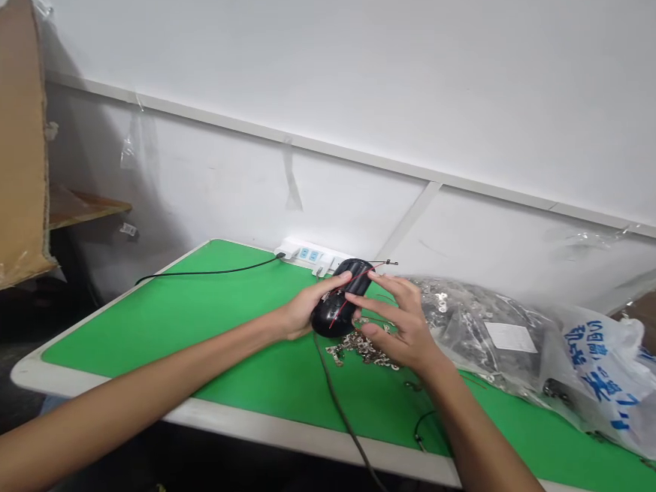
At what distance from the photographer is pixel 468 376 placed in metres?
0.395

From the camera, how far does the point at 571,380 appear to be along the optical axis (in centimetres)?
34.6

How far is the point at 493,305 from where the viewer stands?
49.3cm

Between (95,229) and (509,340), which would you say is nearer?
(509,340)

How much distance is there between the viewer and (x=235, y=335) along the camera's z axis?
0.276m

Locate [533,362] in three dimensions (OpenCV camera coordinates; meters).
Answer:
(0.375, 0.282, 0.431)

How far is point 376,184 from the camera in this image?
0.470 metres

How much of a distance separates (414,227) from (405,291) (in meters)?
0.269

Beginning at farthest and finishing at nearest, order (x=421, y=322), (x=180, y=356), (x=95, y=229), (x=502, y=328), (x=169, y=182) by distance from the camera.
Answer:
1. (x=95, y=229)
2. (x=169, y=182)
3. (x=502, y=328)
4. (x=421, y=322)
5. (x=180, y=356)

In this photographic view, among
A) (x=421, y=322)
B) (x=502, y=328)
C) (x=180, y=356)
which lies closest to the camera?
(x=180, y=356)

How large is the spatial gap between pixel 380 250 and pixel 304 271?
0.631 ft

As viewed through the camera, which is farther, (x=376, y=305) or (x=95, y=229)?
(x=95, y=229)

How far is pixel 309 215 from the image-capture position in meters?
0.537

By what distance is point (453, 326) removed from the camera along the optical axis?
43.5 centimetres

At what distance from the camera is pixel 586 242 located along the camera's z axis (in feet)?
1.660

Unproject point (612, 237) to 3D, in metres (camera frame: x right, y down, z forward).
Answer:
(0.580, -0.023, 0.482)

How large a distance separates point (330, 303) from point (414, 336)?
0.381ft

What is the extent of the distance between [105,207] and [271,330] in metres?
0.561

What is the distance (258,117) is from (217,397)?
55.9 centimetres

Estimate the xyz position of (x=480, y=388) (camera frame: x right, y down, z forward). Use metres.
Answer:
(0.254, 0.314, 0.392)

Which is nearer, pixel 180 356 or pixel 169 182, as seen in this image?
pixel 180 356

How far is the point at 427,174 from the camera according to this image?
43.9cm

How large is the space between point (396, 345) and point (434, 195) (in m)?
0.366
